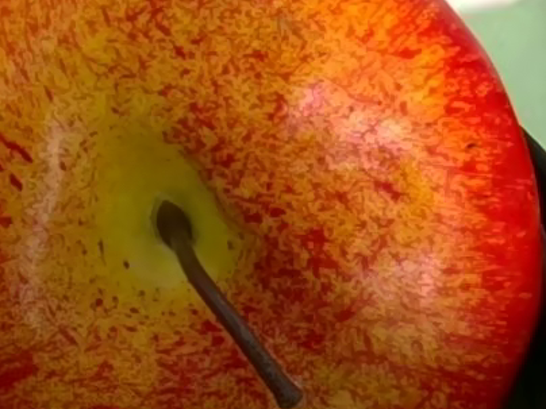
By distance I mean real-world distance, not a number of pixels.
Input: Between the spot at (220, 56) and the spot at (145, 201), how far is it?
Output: Roughly 0.6 inches.
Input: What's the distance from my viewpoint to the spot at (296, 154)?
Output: Roughly 3.0 inches.
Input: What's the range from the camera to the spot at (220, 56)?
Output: Close to 3.0 inches.
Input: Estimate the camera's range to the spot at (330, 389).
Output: Looks like 3.1 inches.
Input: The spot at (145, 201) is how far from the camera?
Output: Roughly 3.0 inches from the viewpoint.
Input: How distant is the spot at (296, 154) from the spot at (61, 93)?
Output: I get 0.8 inches.
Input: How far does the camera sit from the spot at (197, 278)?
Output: About 3.0 inches.
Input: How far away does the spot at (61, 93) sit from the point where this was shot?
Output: It's roughly 2.9 inches from the lens.
